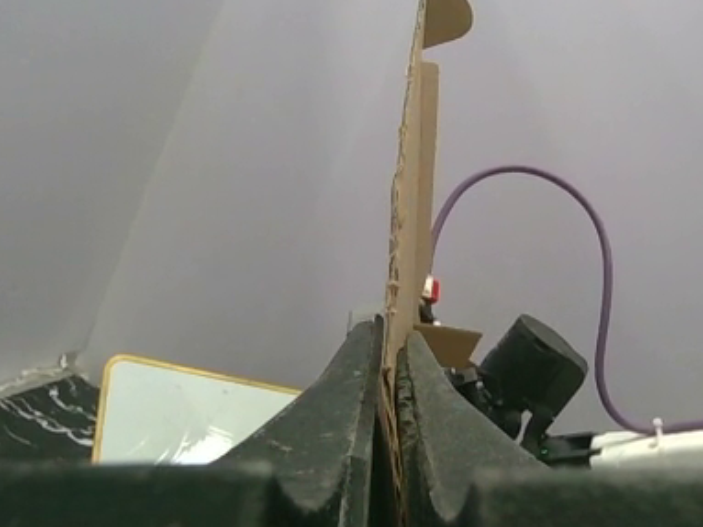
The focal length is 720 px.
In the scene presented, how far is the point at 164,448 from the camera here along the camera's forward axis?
71.8 cm

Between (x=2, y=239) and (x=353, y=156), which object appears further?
(x=353, y=156)

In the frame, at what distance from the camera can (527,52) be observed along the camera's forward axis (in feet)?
2.596

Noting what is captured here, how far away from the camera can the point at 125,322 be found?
102.4 centimetres

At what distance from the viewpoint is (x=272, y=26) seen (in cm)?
91.1

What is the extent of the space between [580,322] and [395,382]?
72.6 centimetres

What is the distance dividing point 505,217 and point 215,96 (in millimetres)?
411

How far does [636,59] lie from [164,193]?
24.31 inches

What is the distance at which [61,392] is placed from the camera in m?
0.926

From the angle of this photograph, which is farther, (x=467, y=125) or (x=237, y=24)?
(x=237, y=24)

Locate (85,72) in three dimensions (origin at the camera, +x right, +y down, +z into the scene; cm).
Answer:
(-28.8, -20.8, 79.8)

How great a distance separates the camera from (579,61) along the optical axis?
0.772m

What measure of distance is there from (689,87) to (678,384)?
32.1 cm

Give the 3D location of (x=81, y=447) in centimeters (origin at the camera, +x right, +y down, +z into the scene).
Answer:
(-30.3, 20.7, 83.1)

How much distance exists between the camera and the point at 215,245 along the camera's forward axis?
0.966 meters

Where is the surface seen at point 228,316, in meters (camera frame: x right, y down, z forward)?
(-0.161, 0.070, 0.967)

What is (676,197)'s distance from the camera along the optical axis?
0.749 metres

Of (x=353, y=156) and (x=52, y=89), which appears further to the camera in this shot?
(x=353, y=156)

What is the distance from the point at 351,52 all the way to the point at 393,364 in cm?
80.3

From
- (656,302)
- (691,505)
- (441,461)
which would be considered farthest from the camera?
(656,302)

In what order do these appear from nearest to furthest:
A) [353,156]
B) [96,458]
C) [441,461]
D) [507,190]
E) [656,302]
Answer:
[441,461]
[96,458]
[656,302]
[507,190]
[353,156]

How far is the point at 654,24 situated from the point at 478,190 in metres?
0.258

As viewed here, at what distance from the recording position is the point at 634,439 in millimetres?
531
